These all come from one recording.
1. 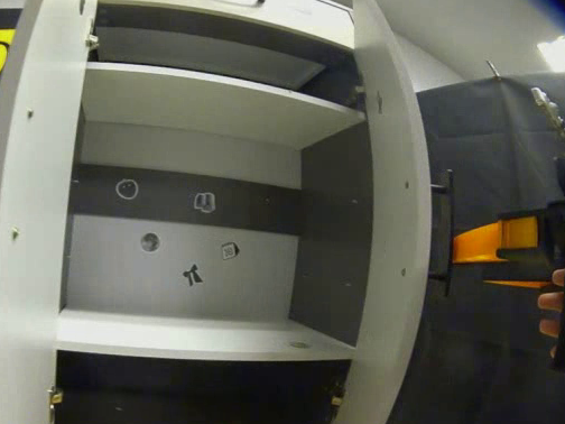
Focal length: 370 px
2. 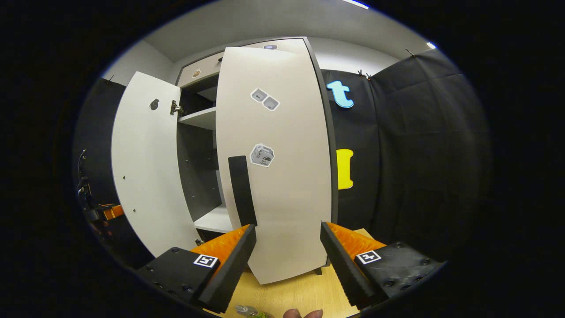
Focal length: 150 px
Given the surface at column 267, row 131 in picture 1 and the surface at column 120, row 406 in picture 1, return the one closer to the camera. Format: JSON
{"estimate": "surface at column 120, row 406 in picture 1"}
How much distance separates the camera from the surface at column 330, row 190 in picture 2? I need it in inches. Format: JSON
{"estimate_in": 13.8}
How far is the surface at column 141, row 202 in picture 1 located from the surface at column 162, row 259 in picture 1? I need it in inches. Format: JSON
{"estimate_in": 5.6}
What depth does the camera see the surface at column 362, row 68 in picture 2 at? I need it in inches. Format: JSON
{"estimate_in": 38.3}
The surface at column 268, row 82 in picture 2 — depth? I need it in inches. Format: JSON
{"estimate_in": 13.3}
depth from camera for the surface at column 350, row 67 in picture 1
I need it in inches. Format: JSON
{"estimate_in": 27.1}
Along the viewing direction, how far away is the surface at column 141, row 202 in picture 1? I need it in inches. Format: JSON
{"estimate_in": 27.4}
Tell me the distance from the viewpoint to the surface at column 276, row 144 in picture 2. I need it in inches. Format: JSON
{"estimate_in": 13.7}
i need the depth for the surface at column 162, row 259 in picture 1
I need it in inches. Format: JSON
{"estimate_in": 27.5}
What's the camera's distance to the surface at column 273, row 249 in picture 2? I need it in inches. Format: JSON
{"estimate_in": 14.7}
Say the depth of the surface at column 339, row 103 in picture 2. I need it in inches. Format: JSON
{"estimate_in": 36.3}
